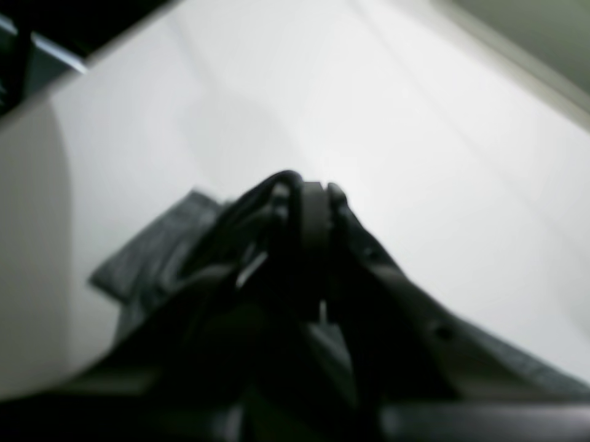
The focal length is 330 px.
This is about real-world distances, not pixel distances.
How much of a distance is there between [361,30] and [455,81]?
5.95 inches

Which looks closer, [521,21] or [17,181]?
[17,181]

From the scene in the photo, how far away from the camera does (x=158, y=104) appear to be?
296mm

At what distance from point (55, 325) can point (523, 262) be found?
416 mm

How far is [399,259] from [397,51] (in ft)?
1.04

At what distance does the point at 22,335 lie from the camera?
191 mm

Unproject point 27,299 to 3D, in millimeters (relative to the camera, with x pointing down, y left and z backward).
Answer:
(47, 159, -200)

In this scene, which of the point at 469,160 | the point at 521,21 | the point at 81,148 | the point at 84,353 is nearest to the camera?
the point at 84,353

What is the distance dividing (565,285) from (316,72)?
0.37 meters

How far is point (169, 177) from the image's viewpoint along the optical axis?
266 mm

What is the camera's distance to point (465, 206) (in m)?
0.36

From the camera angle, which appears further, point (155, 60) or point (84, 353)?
point (155, 60)

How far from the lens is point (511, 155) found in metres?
0.43

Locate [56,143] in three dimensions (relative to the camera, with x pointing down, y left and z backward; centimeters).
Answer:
(-5.8, 17.7, -25.1)

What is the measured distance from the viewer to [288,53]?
15.20 inches

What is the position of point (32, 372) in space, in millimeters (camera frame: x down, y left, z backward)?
(84, 145, -185)

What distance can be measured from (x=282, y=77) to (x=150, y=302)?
10.44 inches

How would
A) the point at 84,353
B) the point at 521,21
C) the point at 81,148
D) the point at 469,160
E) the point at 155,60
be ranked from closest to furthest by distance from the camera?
1. the point at 84,353
2. the point at 81,148
3. the point at 155,60
4. the point at 469,160
5. the point at 521,21

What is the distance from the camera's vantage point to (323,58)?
40.2 centimetres

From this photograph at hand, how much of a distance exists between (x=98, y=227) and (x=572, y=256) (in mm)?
487

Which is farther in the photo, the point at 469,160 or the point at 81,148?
the point at 469,160

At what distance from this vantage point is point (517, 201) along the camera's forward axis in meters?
0.39

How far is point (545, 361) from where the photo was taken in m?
0.30
